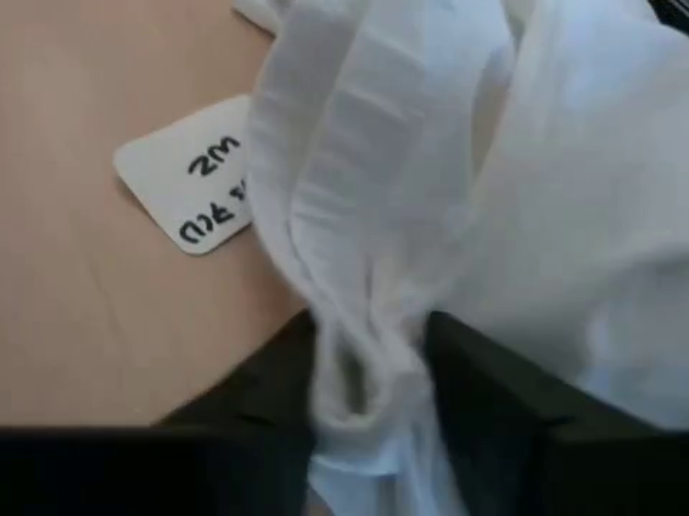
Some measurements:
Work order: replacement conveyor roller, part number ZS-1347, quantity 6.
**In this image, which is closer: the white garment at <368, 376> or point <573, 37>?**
It looks like the white garment at <368, 376> is nearer.

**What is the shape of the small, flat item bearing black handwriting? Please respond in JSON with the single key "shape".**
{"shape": "rectangle with rounded corners"}

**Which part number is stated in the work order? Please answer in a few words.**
ZS-1347

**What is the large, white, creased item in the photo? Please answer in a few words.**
A piece of white fabric

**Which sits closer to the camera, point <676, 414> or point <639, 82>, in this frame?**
The nearer one is point <676, 414>.

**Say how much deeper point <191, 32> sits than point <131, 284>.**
Around 4.8 cm, I think.

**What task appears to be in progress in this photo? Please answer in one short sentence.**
A black gripper is grasping white fabric over a surface.

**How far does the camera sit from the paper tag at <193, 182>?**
I'd say 11.9 cm.

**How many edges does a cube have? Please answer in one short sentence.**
A cube has twelve edges.

